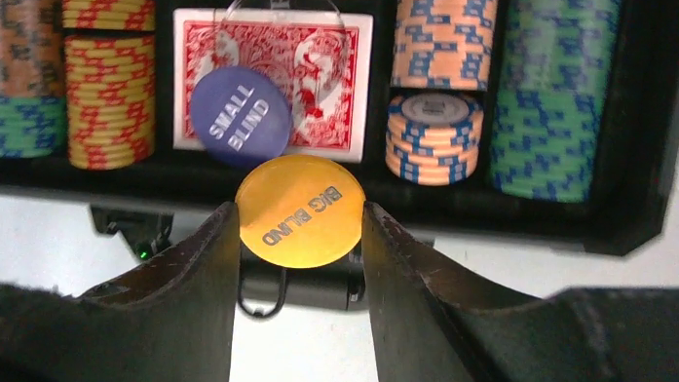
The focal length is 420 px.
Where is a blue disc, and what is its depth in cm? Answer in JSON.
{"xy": [241, 115], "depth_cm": 18.2}
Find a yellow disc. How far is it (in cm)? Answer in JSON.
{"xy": [300, 205], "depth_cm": 14.4}
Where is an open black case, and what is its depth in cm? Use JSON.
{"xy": [657, 73], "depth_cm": 15.4}
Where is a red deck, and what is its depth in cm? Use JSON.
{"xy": [336, 55], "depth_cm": 18.1}
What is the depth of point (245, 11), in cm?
18.3
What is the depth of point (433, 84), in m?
0.162
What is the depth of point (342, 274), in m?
0.210
